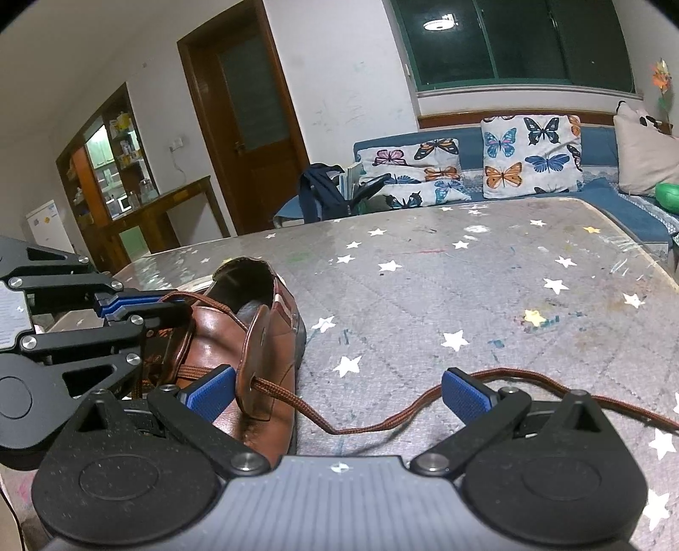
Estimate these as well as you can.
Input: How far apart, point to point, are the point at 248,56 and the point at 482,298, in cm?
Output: ~267.3 cm
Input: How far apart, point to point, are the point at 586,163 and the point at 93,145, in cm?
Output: ~521.1 cm
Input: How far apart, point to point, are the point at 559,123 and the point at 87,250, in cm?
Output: ~546.7 cm
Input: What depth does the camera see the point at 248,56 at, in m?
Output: ~1.921 m
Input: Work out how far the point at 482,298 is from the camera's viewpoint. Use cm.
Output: ~27.5 cm
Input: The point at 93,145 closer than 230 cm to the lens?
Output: No
